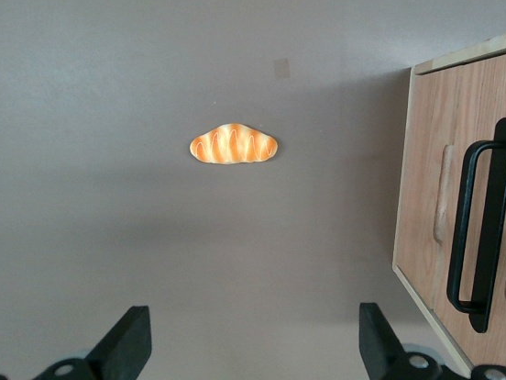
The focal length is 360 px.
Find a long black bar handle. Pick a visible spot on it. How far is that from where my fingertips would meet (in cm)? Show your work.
Where the fingertips would meet: pixel (252, 293), depth ≈ 16.3 cm
Long black bar handle: pixel (482, 226), depth ≈ 34.3 cm
Forward = object depth - fingertip depth = 34.3 - 16.3 = 18.0 cm
Right of the fingertips ≈ 21.0 cm
Down from the fingertips ≈ -0.7 cm
Straight-line distance = √(forward² + right² + down²) = √(18.0² + 21.0² + (-0.7)²) = 27.7 cm
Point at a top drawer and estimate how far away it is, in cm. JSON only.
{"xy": [459, 203], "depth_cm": 33.6}
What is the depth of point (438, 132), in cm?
45.2
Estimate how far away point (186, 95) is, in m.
0.567
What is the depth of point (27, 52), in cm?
55.8
